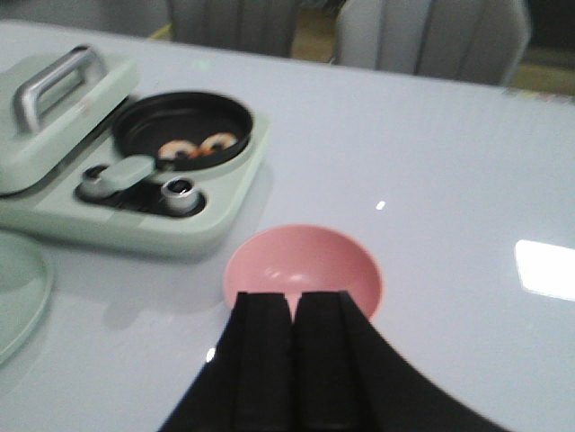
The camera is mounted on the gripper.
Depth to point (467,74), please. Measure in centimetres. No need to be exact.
about 121 centimetres

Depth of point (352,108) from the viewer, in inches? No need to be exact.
about 30 inches

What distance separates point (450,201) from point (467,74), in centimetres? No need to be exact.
about 79 centimetres

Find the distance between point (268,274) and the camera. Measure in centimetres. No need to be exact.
about 41 centimetres

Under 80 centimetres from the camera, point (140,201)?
yes

